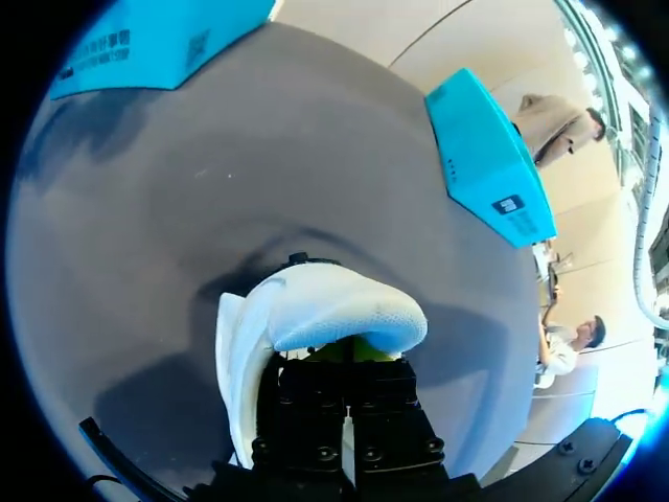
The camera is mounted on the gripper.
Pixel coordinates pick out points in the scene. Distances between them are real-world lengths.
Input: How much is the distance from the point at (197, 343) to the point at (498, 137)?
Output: 421 millimetres.
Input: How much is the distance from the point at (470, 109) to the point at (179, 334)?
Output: 491 millimetres.
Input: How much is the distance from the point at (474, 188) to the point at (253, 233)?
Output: 310 millimetres.
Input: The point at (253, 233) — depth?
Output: 156 millimetres.
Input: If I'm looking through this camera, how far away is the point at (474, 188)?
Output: 289 millimetres.
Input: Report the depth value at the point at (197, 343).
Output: 116 millimetres.
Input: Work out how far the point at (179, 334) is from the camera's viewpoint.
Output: 111 millimetres.
